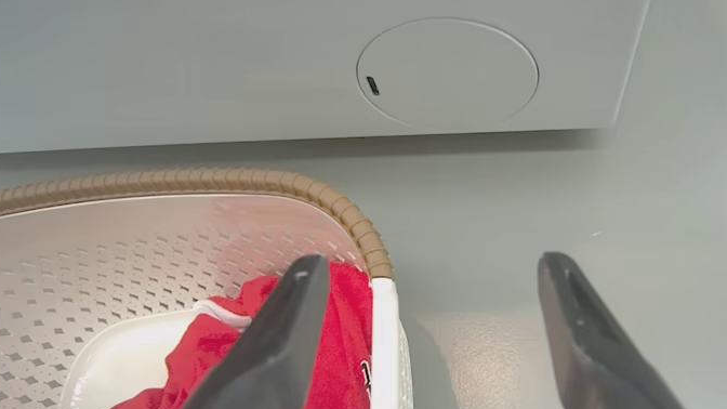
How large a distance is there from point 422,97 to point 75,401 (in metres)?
0.31

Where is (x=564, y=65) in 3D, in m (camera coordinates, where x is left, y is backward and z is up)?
(-0.125, -0.328, 0.088)

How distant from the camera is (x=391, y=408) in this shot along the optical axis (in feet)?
0.62

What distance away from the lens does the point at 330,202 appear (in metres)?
0.25

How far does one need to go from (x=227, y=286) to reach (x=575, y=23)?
26.8 centimetres

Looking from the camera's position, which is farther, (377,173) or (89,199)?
(377,173)

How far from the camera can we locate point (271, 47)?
34.8 centimetres

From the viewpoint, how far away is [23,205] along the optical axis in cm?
31.4

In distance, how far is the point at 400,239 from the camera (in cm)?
39.3

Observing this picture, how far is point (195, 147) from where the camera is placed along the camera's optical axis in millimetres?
481

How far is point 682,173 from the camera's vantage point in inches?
14.00

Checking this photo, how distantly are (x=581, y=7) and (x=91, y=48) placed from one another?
0.974 ft

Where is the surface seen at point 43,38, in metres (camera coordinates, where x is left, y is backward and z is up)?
(0.192, -0.366, 0.100)

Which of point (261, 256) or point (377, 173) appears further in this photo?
point (377, 173)

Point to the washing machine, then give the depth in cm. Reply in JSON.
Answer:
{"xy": [192, 42], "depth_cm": 35.2}

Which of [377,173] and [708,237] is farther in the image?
[377,173]

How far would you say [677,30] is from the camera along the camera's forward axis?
41.6 centimetres

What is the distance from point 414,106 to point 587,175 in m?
0.14
